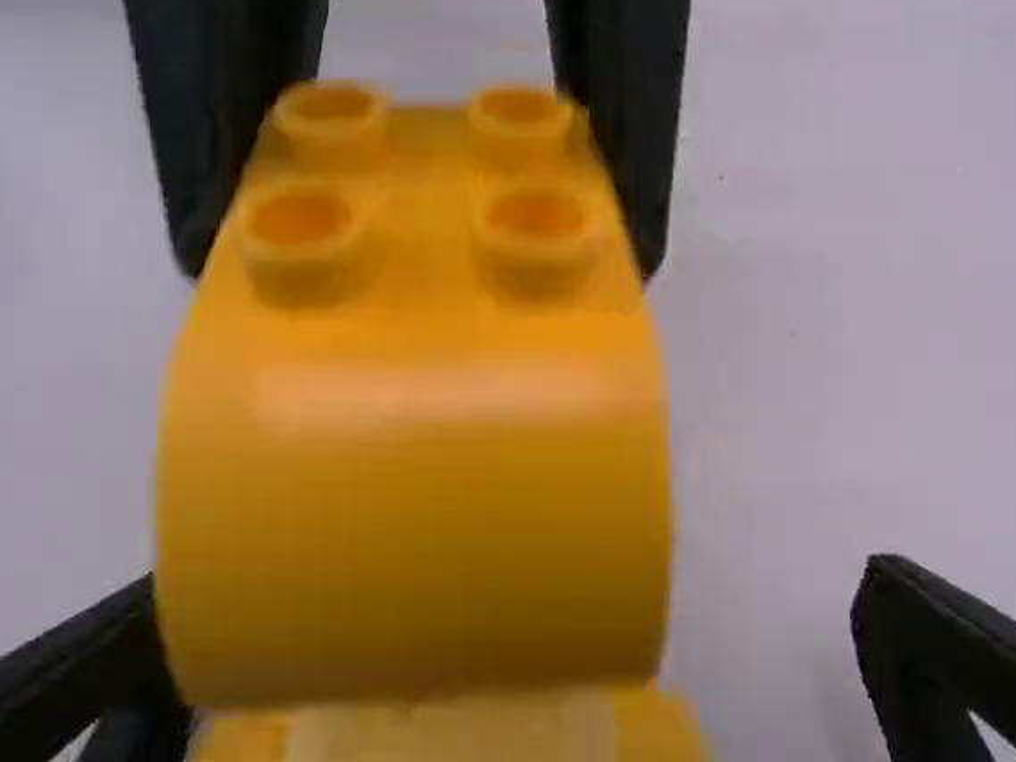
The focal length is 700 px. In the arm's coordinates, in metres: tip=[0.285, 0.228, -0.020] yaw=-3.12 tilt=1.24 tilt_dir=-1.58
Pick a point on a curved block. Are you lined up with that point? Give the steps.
Curved block: at (411, 513)
Where the gripper would land if it went straight down: (535, 598)
Offset right in the image ≈ -0.011 m
Offset up in the image ≈ -0.020 m, ignoring height (the point only appears above the landing spot because of the viewpoint)
Image right, in the arm's axes = (cos(yaw), sin(yaw)) = (cos(-3.12), sin(-3.12)) = (-1.000, -0.022)
Image up, in the arm's axes = (-sin(yaw), cos(yaw)) = (0.022, -1.000)
Move = offset right × image right + offset up × image up = -0.011 × (-1.000, -0.022) + (-0.020) × (0.022, -1.000) = (0.011, 0.020) m
Target = tip + move = (0.285, 0.228) + (0.011, 0.020) = (0.296, 0.248) m
Length of the move = √(0.011² + 0.020²) = 0.023 m
Lined up (within 0.02 m)? 0.023 ≥ 0.02, so no
